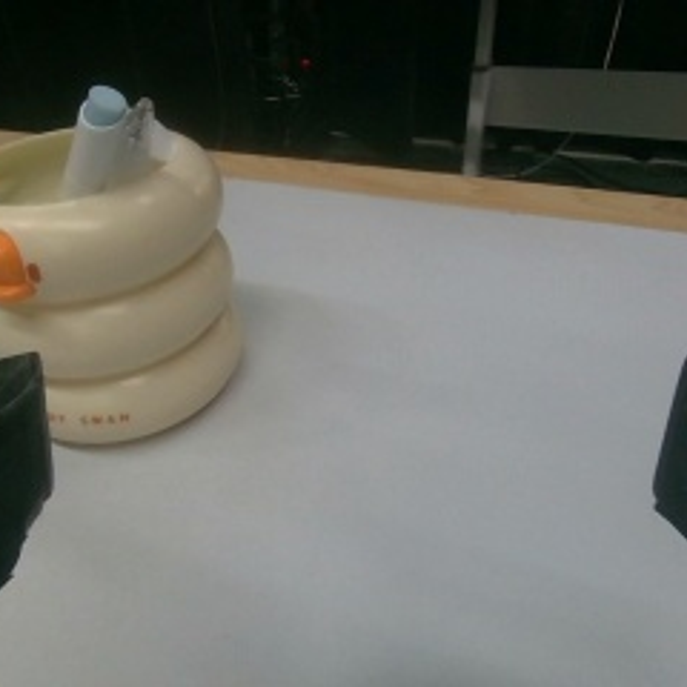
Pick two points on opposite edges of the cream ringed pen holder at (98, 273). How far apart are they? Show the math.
Actual size ≈ 12.7 cm
Opposite edges: (65, 134), (108, 443)
Size in the image = √((108 − 65)² + (443 − 134)²) = 312 px
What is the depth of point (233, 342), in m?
0.256
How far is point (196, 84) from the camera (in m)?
1.626
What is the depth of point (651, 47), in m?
1.645
